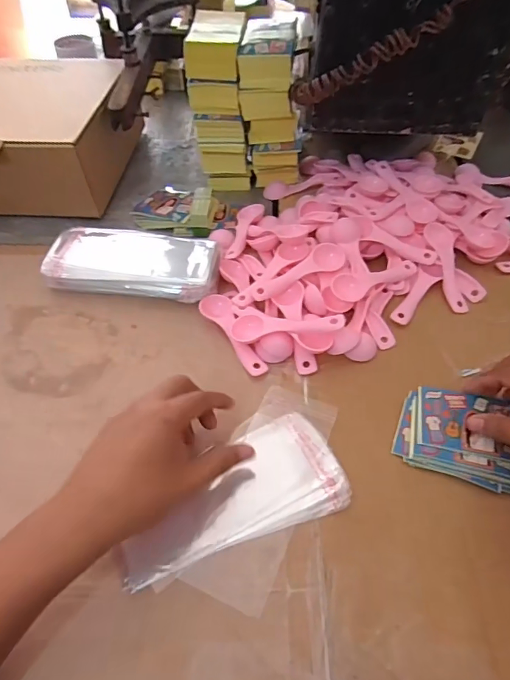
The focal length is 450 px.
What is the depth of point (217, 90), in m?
0.56
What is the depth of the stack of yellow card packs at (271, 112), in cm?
59.6
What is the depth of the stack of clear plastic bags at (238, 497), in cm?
37.7
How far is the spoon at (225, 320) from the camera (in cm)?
46.6
